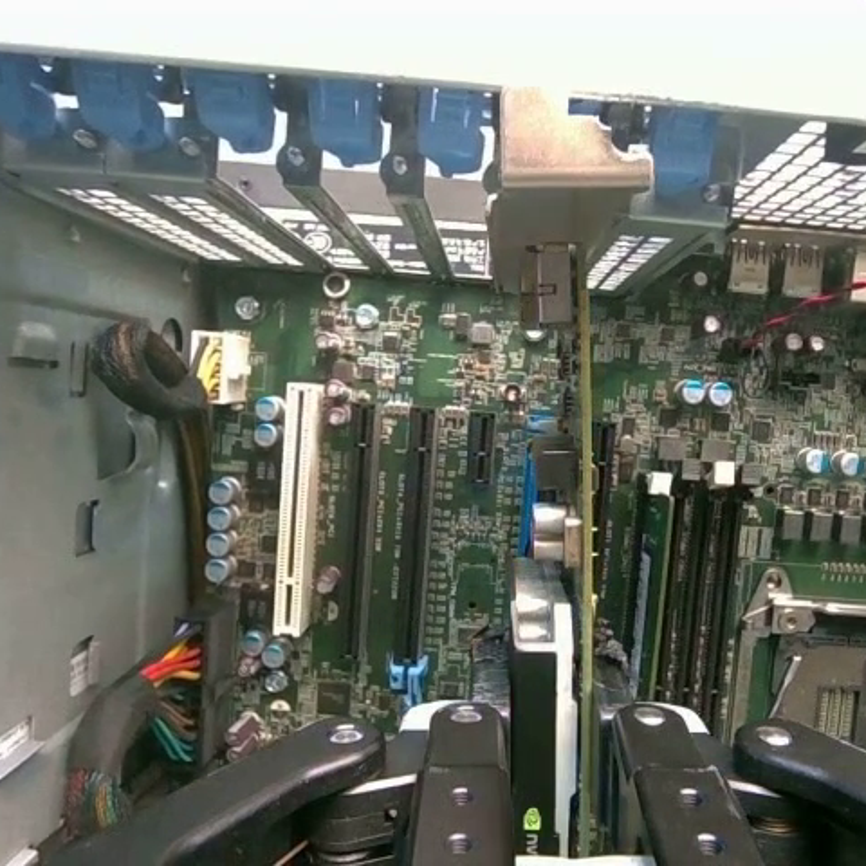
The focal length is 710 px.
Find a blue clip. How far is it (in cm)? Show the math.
Position in the image: (349, 119)
Edge pixels: (311, 123), (379, 123)
Apparent size = 379 - 311 = 68 px
True size ~ 1.2 cm
Depth = focal length * true size / apparent size = 710 * 1.2 / 68 = 12.5 cm
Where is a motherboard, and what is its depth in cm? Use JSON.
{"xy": [421, 488], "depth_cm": 24.9}
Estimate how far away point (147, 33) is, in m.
0.096
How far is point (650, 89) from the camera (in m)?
0.097
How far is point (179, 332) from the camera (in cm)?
23.5
